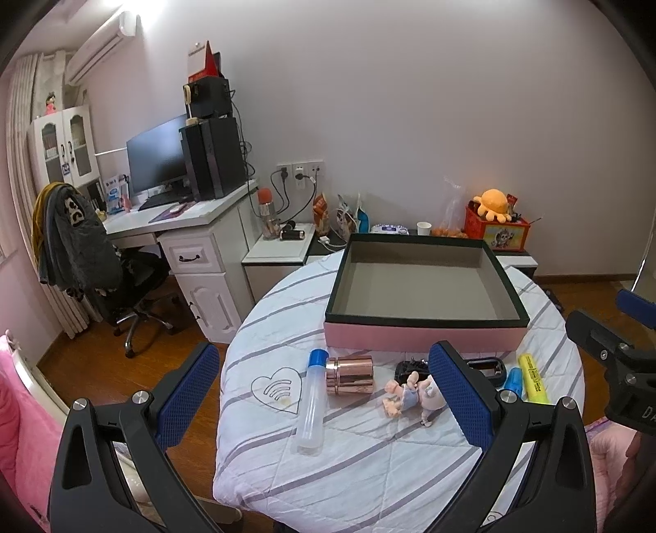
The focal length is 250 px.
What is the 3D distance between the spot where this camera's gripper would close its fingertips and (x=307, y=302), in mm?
288

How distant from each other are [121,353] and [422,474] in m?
1.783

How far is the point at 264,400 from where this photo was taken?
26.7 centimetres

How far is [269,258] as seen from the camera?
113.4 cm

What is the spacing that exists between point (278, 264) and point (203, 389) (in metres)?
1.040

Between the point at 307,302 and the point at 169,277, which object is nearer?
the point at 307,302

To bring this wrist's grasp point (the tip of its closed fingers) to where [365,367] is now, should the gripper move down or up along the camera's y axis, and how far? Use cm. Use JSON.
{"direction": "down", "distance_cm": 7.1}

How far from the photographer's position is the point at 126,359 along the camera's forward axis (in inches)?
45.98

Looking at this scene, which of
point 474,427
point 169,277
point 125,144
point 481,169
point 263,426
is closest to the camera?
point 474,427

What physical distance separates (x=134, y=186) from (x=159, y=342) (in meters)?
1.008

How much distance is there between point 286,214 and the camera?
4.533 ft

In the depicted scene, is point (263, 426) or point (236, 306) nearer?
point (263, 426)

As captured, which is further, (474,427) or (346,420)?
(346,420)

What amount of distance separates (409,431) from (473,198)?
4.319 ft

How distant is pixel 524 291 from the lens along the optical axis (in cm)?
36.5

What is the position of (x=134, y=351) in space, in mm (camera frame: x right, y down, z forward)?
(-1203, 520, 1229)

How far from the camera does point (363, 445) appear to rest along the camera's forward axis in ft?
0.693

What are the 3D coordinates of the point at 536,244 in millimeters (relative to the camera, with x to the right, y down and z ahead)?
(1405, -167, 1205)

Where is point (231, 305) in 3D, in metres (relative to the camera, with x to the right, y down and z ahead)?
(-0.412, 0.162, 1.094)

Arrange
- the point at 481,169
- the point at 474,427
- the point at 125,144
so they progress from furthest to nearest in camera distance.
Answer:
the point at 125,144 → the point at 481,169 → the point at 474,427

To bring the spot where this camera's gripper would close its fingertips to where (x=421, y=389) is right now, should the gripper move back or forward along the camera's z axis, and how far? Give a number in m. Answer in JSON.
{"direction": "forward", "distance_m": 0.099}

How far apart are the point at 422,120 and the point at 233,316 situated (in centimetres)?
132.5

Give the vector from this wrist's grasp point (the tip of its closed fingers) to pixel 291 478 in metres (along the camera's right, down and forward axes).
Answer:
(-0.029, 0.169, 0.054)

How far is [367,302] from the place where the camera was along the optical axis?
0.402 m

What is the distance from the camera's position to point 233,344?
35.9cm

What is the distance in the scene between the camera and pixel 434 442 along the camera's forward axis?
19.9cm

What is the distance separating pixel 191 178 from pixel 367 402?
111.8 centimetres
